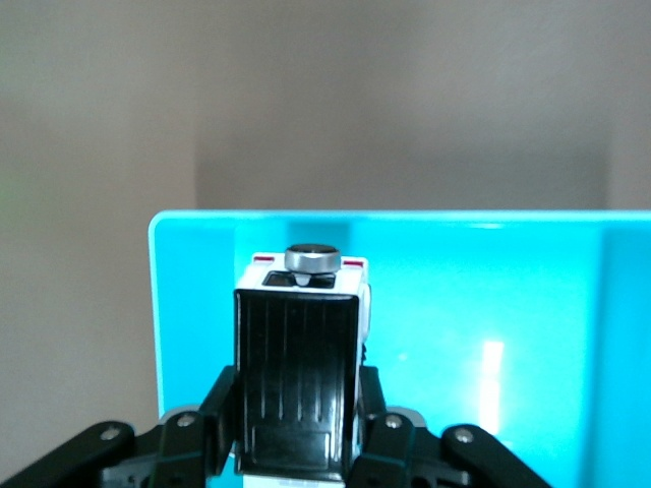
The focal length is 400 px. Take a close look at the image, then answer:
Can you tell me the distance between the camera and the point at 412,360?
328mm

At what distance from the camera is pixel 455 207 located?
309mm

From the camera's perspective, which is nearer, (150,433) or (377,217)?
(150,433)

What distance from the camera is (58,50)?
1.242ft

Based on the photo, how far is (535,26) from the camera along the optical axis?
0.928ft

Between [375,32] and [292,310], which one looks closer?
[292,310]

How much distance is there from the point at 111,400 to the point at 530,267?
16.57 inches

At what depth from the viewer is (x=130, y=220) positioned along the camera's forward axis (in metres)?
0.379

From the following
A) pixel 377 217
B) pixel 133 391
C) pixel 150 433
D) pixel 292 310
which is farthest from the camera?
pixel 133 391

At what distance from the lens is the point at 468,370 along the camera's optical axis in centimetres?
31.8

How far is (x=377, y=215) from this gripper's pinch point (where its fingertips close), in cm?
10.8

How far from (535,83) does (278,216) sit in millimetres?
214

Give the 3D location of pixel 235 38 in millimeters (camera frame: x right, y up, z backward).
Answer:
(-79, 178, -336)

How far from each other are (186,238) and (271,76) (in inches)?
6.10

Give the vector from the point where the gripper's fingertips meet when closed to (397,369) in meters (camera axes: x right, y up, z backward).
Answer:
(0.069, -0.045, -0.168)

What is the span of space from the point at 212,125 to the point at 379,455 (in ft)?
1.050

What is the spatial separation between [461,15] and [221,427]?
316mm

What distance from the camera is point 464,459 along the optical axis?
98 mm

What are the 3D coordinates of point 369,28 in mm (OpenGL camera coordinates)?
(33, 172, -309)

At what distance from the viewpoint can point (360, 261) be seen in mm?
172

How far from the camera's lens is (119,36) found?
361mm

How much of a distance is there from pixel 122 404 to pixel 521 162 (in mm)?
438

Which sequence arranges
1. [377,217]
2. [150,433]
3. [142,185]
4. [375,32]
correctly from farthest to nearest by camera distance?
[142,185] > [375,32] > [377,217] > [150,433]

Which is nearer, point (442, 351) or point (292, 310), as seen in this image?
point (292, 310)

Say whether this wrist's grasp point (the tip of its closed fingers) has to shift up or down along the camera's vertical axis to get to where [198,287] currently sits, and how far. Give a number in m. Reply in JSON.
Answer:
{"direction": "up", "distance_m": 0.027}

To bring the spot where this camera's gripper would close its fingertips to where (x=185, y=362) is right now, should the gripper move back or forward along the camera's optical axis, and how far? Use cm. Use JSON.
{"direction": "forward", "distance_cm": 12.6}

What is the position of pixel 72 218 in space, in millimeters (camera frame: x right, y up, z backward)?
(-258, 28, -395)
